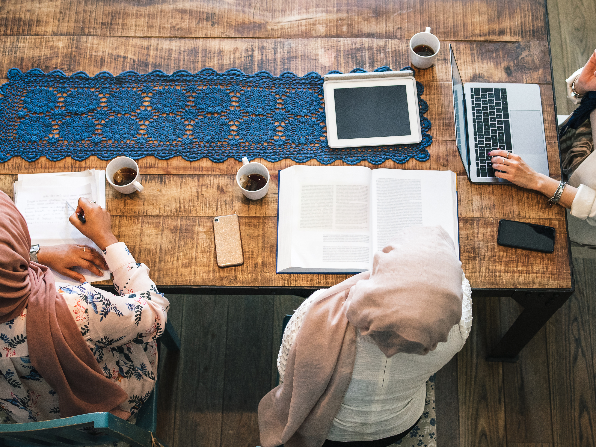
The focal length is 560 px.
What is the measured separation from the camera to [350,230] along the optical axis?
1.45m

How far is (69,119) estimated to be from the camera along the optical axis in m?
1.63

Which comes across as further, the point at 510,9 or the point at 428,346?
the point at 510,9

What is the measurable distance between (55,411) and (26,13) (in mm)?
1154

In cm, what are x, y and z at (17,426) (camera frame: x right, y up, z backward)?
(-53, -39, -110)

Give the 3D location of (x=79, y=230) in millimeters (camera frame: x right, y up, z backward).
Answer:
(-549, -19, -1474)

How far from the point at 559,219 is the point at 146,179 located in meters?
1.11

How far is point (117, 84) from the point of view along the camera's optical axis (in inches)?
65.4

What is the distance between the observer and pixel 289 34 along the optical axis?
1680 millimetres

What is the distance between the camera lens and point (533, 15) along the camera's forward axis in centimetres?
163

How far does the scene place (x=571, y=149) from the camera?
158 cm

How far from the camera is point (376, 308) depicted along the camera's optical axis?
101 cm

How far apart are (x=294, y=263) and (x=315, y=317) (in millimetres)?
255

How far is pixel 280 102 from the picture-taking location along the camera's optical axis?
63.1 inches

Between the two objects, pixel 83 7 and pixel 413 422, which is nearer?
pixel 413 422

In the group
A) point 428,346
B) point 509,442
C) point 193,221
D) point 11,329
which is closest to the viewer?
point 428,346

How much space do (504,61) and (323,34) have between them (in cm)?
54

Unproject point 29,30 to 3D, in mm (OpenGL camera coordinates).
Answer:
(-781, 563, -1746)

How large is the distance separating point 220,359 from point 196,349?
0.10 metres

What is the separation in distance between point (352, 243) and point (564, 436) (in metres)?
1.13

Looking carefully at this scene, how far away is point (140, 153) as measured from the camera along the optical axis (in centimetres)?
158

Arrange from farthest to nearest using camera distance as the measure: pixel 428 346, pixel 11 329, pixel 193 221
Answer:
1. pixel 193 221
2. pixel 11 329
3. pixel 428 346
